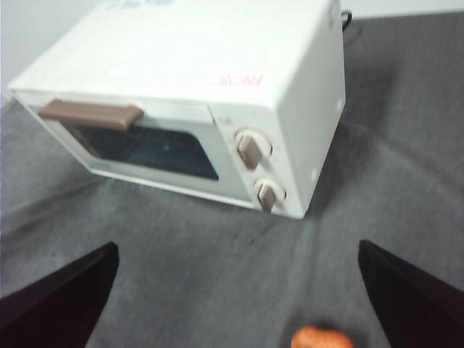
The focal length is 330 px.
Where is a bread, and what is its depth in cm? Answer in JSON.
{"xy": [322, 338], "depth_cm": 29.2}
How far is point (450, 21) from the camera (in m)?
0.556
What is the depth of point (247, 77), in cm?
27.4
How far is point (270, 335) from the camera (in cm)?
33.4
